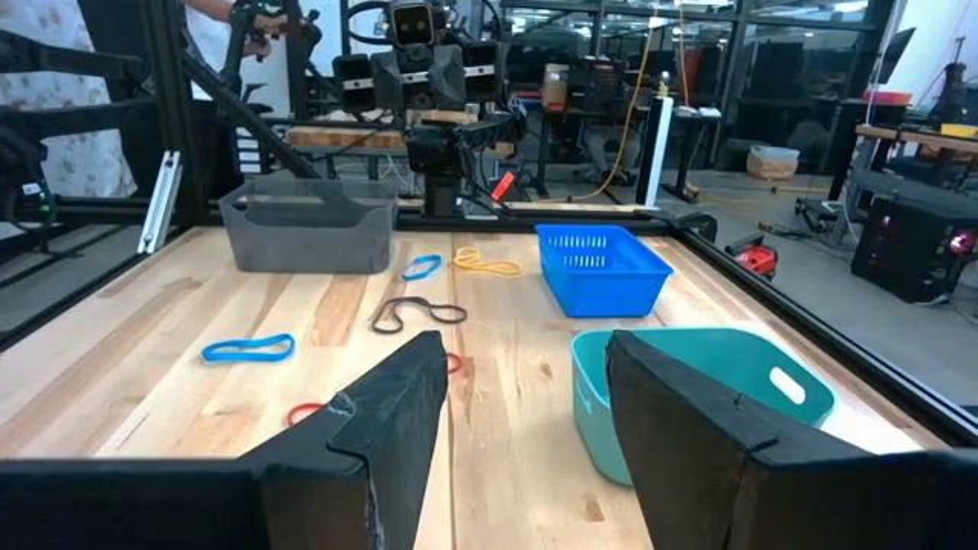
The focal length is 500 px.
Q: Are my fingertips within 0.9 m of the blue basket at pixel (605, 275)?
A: Yes
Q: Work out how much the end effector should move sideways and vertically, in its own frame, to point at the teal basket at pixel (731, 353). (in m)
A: right: 0.175 / down: 0.134
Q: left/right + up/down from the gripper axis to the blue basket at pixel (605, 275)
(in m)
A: right: 0.104 / down: 0.116
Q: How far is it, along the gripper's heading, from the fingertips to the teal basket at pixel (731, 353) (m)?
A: 0.234
